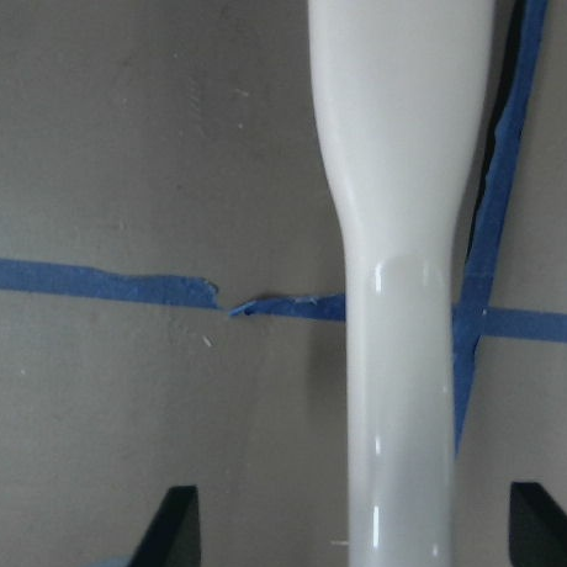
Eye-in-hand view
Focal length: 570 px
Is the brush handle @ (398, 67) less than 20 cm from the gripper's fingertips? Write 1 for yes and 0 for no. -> 1
